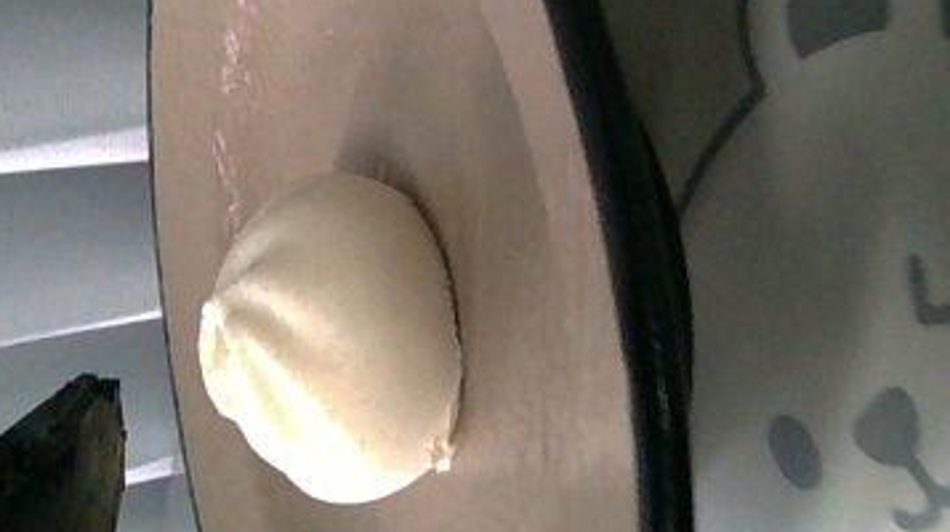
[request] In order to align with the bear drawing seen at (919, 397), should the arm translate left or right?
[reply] Right, judging by the image.
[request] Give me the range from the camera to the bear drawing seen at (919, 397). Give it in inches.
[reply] It's 4.8 inches away.
